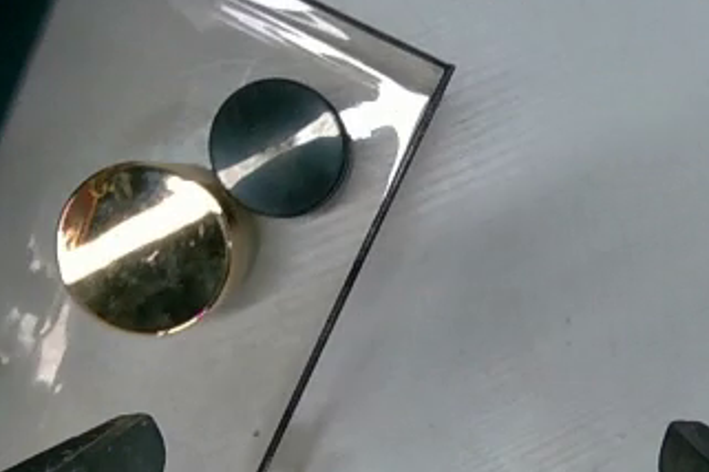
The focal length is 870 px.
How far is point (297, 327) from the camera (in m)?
0.324
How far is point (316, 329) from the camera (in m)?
0.324
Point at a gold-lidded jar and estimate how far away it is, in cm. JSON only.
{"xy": [153, 234], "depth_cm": 26.8}
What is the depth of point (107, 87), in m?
0.310
